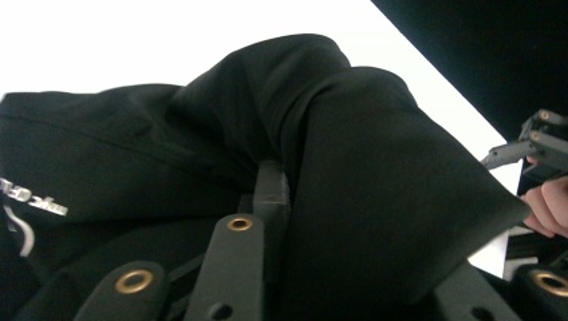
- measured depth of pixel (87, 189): 16.8 cm.
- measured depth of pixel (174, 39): 24.1 cm.
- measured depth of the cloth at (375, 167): 7.8 cm.
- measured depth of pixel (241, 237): 6.9 cm.
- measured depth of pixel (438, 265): 6.0 cm.
